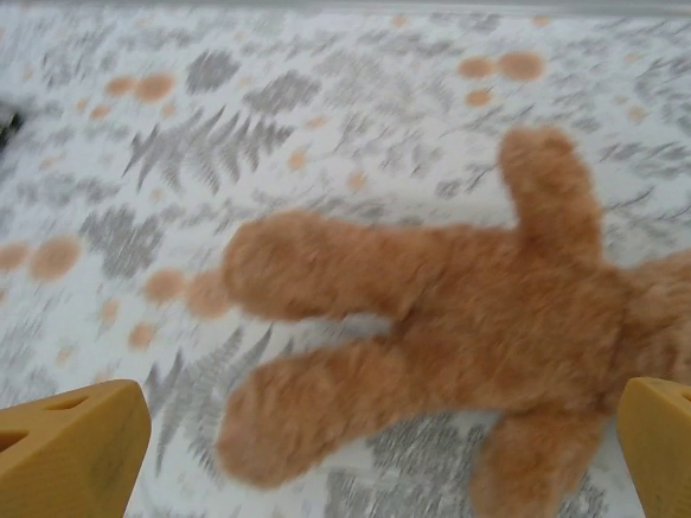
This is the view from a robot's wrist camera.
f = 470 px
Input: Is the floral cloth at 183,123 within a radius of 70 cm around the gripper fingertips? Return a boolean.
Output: True
